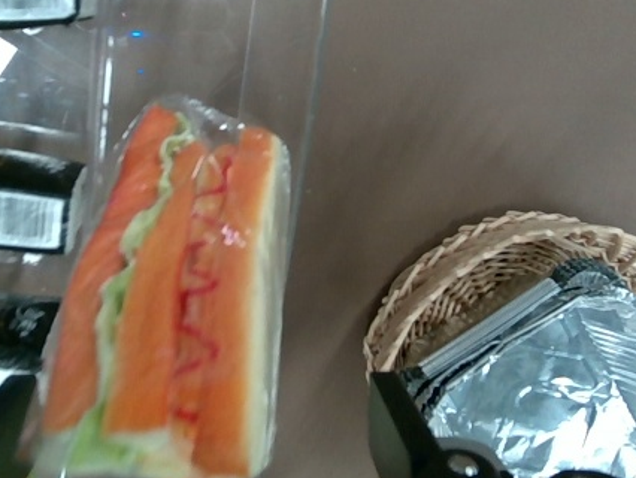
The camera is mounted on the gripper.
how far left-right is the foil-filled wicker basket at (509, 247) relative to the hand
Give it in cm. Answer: My estimate is 17.1 centimetres right.
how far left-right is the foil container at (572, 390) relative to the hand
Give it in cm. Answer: My estimate is 22.7 centimetres right.
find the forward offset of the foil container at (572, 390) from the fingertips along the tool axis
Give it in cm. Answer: I'd say 21.4 centimetres.
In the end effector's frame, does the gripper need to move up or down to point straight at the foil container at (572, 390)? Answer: Move down.
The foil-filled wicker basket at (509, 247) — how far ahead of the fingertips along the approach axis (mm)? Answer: About 199 millimetres, forward only.
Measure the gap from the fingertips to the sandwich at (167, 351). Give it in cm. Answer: About 3.5 centimetres straight-line.
